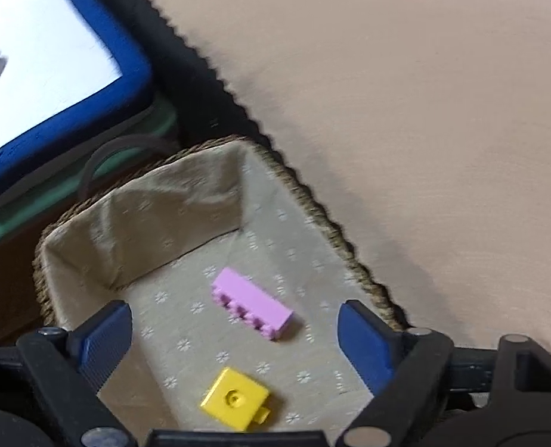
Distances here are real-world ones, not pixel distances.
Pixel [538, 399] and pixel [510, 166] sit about 20.4 cm from each other.
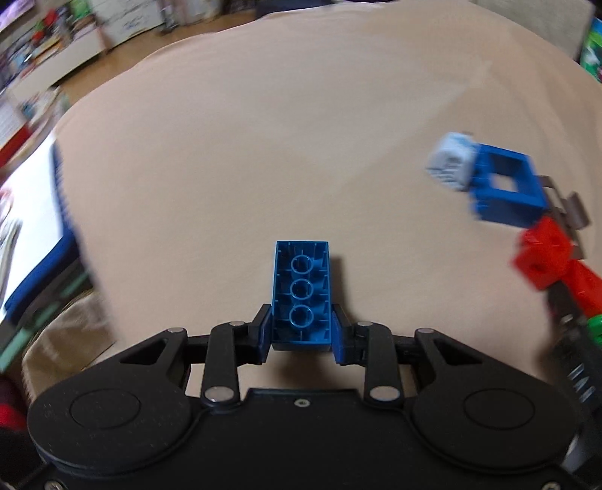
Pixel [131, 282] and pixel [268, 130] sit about 19.5 cm from each other.
